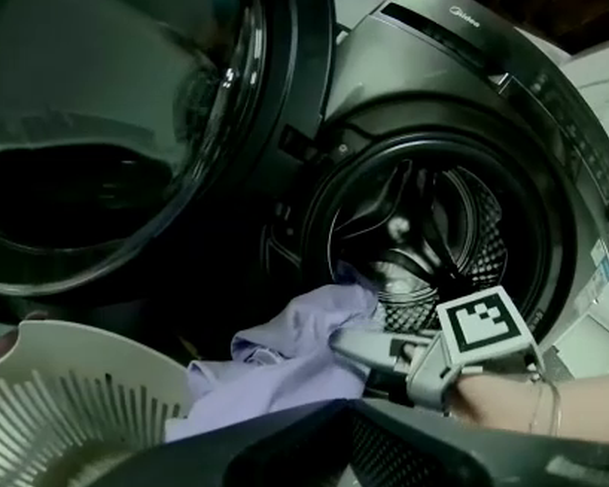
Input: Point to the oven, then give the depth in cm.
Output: I can't find the oven in this picture.
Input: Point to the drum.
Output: x=416, y=225
